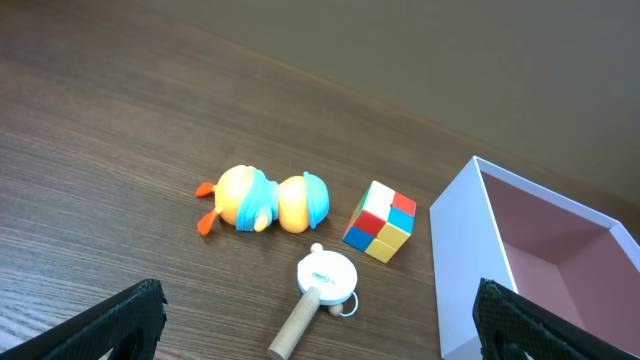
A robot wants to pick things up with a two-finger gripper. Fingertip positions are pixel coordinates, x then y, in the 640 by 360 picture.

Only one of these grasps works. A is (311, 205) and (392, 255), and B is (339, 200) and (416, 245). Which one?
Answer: B

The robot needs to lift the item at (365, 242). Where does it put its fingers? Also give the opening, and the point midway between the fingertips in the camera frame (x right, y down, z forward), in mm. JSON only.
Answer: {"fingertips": [[337, 211], [413, 244]], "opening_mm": 85, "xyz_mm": [55, 48, 325]}

